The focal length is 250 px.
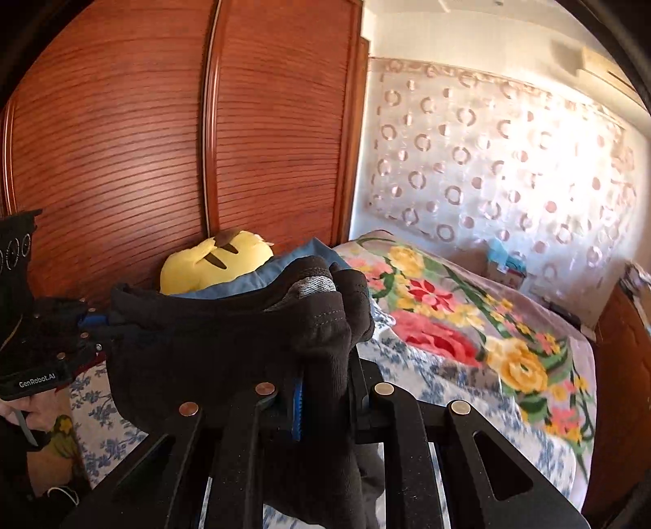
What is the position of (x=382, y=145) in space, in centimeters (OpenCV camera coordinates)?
(49.2, -111.5, 189.2)

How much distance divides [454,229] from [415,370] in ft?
5.72

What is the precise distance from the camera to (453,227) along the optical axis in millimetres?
1746

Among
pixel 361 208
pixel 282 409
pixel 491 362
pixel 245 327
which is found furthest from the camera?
pixel 361 208

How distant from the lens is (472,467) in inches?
1.64

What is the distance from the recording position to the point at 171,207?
2.251ft

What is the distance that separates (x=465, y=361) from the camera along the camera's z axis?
0.68 metres

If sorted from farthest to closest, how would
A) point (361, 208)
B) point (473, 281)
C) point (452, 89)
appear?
point (361, 208), point (452, 89), point (473, 281)

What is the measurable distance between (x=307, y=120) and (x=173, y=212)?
640 millimetres

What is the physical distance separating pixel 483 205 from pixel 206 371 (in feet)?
6.38

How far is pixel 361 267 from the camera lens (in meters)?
1.08

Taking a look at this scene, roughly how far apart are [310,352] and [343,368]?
0.01 metres

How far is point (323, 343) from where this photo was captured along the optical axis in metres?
0.10

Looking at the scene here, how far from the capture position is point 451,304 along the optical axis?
928mm

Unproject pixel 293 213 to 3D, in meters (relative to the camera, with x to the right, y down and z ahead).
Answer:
(-0.134, -0.286, 1.090)

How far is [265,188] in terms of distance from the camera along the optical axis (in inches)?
35.90

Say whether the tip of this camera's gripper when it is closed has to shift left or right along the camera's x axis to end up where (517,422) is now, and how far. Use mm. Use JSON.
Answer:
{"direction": "right", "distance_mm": 270}

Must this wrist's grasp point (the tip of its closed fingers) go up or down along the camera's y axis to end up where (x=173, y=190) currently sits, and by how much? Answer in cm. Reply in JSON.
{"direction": "up", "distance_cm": 31.4}

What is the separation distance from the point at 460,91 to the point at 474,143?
43.0cm

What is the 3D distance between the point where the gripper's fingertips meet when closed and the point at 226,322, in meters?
0.07

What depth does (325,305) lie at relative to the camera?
0.11 metres

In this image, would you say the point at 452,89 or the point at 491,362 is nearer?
the point at 491,362

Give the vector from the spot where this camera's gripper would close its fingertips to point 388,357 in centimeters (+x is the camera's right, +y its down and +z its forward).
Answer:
(9.0, 7.5, 21.0)

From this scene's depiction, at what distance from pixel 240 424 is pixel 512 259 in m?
1.96

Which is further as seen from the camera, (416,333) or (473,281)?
(473,281)

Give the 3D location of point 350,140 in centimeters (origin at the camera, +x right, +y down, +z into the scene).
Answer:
(12.9, -68.5, 112.7)
